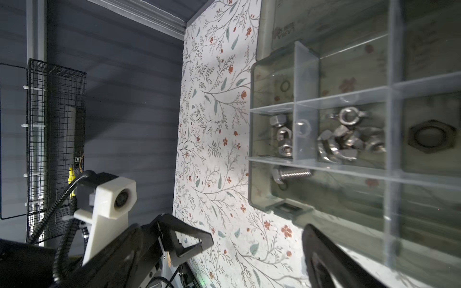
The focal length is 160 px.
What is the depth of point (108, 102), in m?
0.53
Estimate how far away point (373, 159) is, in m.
0.17
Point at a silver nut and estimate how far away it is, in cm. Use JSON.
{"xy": [277, 120], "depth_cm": 23.0}
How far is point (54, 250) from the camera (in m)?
0.19
